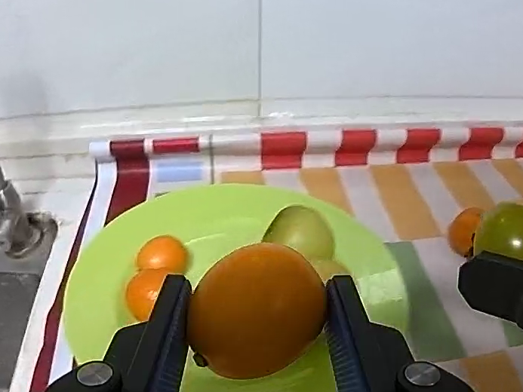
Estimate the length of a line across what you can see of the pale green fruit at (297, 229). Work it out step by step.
True size ≈ 4.4 cm
Endpoints: (274, 218), (334, 247)
Size in pixels = √((334 - 274)² + (247 - 218)²) = 67 px
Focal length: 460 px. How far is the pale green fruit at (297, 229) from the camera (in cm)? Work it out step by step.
Depth = focal length × true size / size in pixels = 460 × 4.4 / 67 = 30.2 cm
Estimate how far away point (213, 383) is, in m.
0.238
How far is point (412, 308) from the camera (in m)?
0.293
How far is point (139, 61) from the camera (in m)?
0.388
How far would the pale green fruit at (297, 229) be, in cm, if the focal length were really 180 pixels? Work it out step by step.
Depth = focal length × true size / size in pixels = 180 × 4.4 / 67 = 11.8 cm
